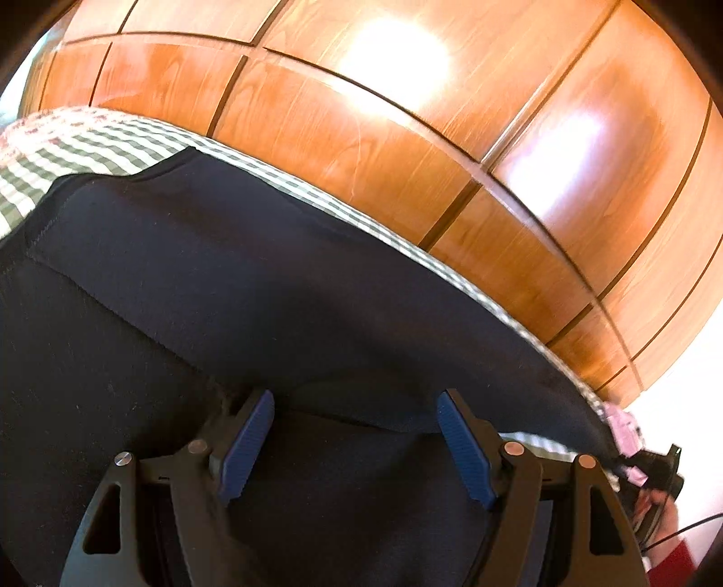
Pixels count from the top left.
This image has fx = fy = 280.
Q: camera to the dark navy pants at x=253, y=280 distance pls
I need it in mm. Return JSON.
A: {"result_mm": 138}
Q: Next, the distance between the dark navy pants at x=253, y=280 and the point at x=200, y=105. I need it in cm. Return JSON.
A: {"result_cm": 37.1}
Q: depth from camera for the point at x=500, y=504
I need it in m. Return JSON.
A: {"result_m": 0.053}
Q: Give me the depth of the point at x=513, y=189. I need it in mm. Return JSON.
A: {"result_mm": 323}
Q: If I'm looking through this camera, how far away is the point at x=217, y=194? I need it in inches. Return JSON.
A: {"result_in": 6.9}
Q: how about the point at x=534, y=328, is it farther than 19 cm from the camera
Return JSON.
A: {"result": true}
